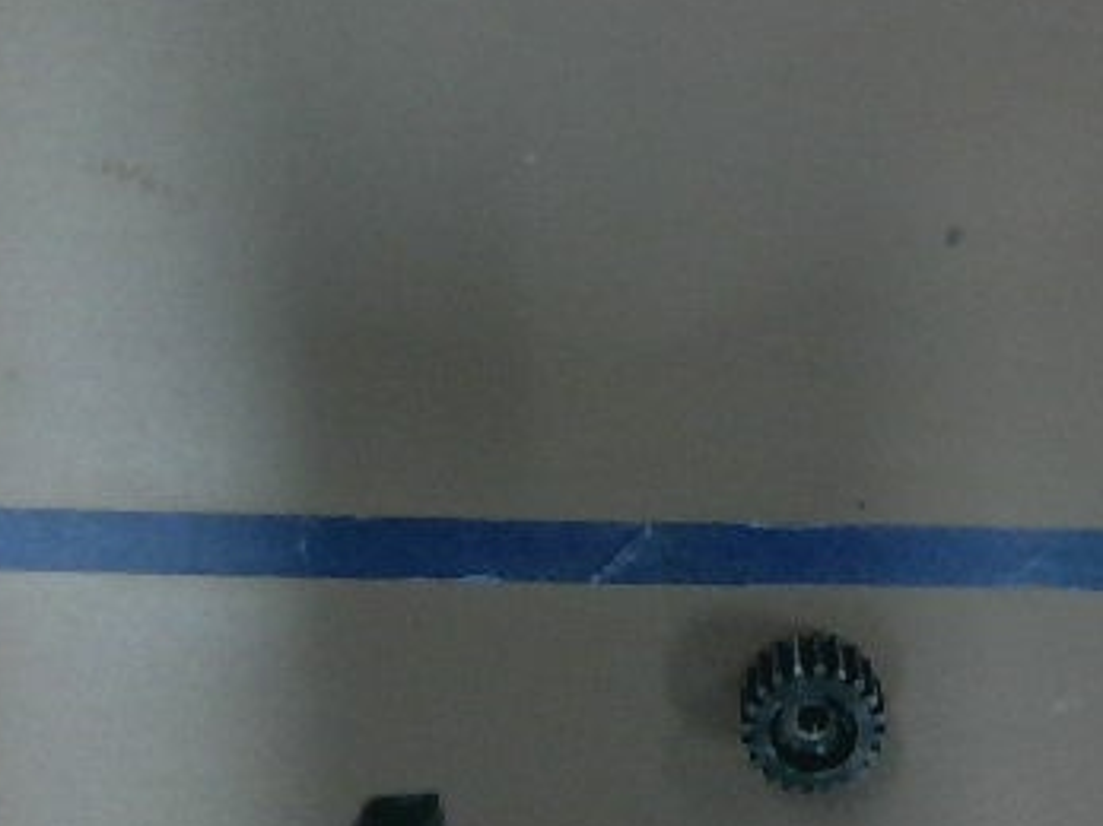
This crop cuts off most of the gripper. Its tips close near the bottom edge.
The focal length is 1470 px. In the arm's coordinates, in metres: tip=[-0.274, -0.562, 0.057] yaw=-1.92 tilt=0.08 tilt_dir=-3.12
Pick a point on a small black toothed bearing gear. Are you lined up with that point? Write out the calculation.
Small black toothed bearing gear: at (815, 729)
Spot straight below the gripper: (843, 587)
Offset right in the image ≈ -0.005 m
Offset up in the image ≈ -0.020 m
Image right, in the arm's axes = (cos(yaw), sin(yaw)) = (cos(-1.92), sin(-1.92)) = (-0.342, -0.940)
Image up, in the arm's axes = (-sin(yaw), cos(yaw)) = (0.940, -0.342)
Move = offset right * image right + offset up * image up = -0.005 * (-0.342, -0.940) + (-0.020) * (0.940, -0.342) = (-0.017, 0.012) m
Target = tip + move = (-0.274, -0.562) + (-0.017, 0.012) = (-0.291, -0.550) m
Distance to move = sqrt((-0.017)^2 + 0.012^2) = 0.021 m
Lined up (within 0.02 m)? 0.021 >= 0.02, so no
